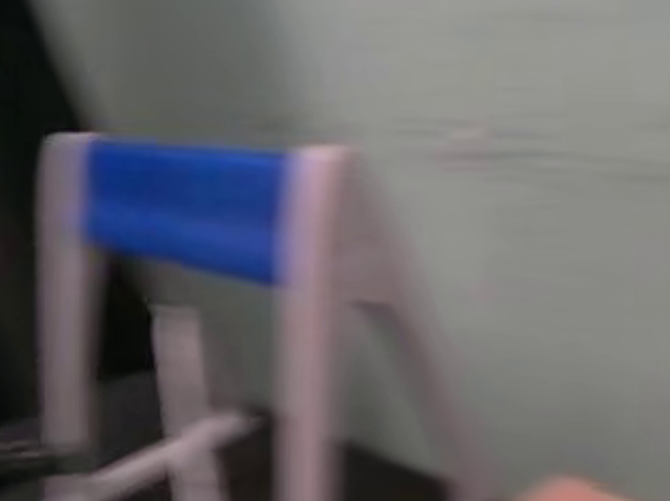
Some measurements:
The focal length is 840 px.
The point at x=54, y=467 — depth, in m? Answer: 0.503
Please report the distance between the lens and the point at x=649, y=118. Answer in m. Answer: 0.679
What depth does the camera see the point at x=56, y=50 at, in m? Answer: 1.113
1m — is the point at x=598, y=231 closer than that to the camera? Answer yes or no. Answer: yes
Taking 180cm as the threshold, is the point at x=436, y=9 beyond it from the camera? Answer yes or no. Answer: no
